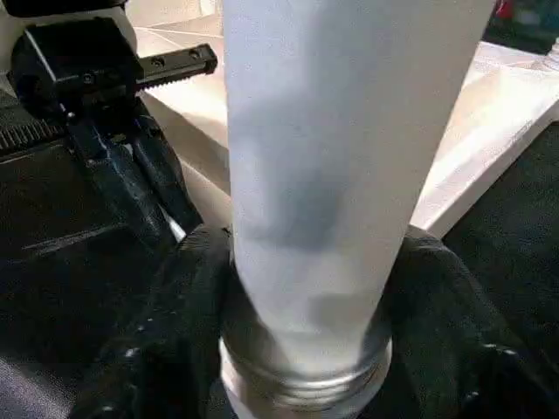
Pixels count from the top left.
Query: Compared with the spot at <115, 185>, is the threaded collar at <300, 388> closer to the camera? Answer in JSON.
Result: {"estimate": true}
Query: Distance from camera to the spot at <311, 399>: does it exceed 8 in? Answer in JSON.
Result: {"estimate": false}
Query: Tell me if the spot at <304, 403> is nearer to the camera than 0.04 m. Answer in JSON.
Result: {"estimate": false}
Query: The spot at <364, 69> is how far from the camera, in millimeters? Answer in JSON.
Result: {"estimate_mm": 49}
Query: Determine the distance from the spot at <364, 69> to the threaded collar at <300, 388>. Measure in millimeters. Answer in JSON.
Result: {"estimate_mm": 79}
